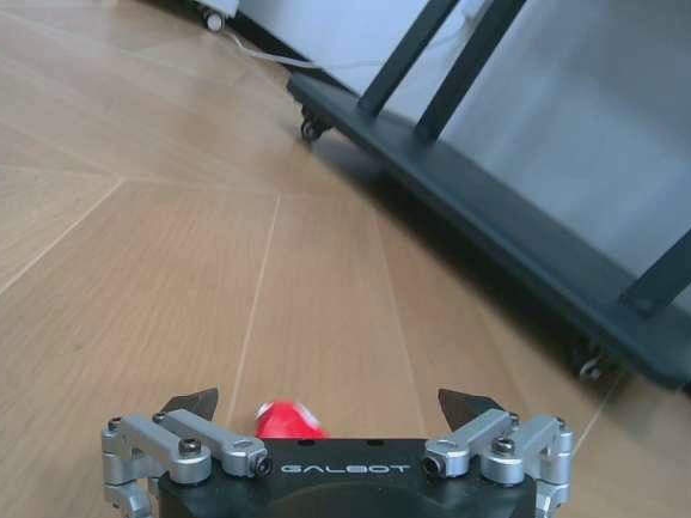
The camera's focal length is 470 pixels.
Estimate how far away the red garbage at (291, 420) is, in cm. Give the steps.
Actual size ≈ 3.2 cm
Endpoints: (255, 420), (318, 420)
Apparent size = 318 − 255 = 63 px
Depth = focal length × actual size ÷ apparent size = 470 × 3.2 ÷ 63 = 23.9 cm
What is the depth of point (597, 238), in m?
0.903
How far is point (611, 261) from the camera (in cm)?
82.2
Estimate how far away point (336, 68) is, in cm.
126.9
